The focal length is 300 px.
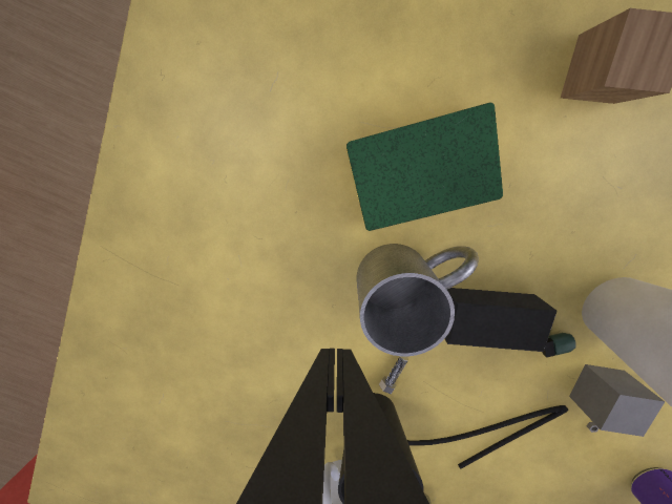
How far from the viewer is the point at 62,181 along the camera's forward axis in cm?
99.7

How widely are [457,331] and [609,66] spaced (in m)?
0.222

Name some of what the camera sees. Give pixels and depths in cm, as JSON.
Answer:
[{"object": "block", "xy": [500, 319], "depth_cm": 27.1}, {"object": "sponge", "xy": [427, 167], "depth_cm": 23.4}, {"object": "mug", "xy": [408, 301], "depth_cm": 30.4}, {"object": "cube", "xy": [615, 400], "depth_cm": 28.6}, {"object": "plug", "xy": [559, 344], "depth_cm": 30.2}, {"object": "bolt", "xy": [393, 375], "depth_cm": 32.2}]

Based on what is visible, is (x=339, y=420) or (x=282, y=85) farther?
(x=339, y=420)

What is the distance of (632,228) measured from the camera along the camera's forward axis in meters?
0.278

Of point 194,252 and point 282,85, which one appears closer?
point 282,85

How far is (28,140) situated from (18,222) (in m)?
0.292

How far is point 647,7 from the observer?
0.748ft

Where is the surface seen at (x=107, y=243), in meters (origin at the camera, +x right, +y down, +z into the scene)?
(-0.226, -0.009, 0.299)

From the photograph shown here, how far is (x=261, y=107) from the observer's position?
0.257 m

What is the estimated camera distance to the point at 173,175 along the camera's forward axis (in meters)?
0.277

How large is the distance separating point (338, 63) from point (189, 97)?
0.422ft

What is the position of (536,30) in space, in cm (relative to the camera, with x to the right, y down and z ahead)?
(15.5, -17.1, 23.5)

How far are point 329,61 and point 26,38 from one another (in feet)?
3.880

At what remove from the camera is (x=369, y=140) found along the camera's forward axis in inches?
9.04

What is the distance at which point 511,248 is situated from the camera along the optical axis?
28.8 cm

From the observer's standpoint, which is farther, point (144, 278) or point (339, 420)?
point (339, 420)

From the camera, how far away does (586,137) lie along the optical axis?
256 millimetres
